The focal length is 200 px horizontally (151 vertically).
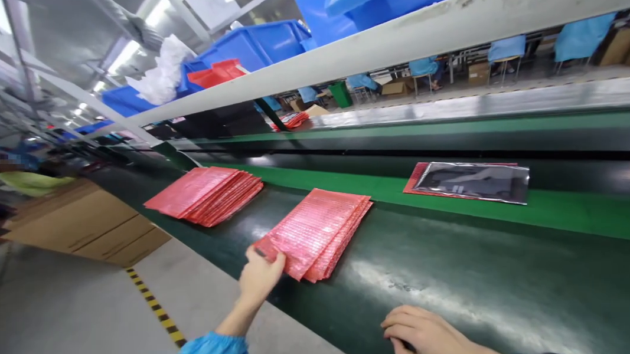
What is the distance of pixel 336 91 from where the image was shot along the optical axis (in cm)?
362.3

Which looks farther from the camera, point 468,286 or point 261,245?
point 261,245

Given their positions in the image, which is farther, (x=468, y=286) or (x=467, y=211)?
(x=467, y=211)

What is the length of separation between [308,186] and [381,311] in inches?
21.96

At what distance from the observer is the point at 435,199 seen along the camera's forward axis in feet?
1.506

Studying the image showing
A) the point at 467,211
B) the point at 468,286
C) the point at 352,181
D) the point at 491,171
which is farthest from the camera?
the point at 352,181

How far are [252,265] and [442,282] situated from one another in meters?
0.382

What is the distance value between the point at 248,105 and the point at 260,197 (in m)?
1.519

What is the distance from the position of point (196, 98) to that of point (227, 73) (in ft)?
0.589

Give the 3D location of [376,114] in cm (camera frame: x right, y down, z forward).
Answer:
(37.0, -50.6, 116.7)

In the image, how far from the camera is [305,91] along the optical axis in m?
3.730

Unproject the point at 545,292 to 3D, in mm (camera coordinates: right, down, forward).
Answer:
(370, 253, 224)

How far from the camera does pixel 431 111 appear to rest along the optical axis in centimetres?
92.0

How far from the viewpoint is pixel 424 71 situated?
2657 mm

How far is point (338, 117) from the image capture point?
140.5 cm

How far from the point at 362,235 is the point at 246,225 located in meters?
0.466

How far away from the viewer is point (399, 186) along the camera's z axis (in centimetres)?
57.4

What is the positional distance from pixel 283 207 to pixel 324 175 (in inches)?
8.47

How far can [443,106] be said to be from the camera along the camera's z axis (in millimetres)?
914

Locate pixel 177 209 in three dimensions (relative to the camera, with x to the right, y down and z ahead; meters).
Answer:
(-0.486, 0.164, 0.877)

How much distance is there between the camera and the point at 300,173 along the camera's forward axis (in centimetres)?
86.0

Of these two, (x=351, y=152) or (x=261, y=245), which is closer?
(x=261, y=245)

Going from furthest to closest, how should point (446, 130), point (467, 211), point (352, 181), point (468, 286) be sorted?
point (446, 130) > point (352, 181) > point (467, 211) > point (468, 286)
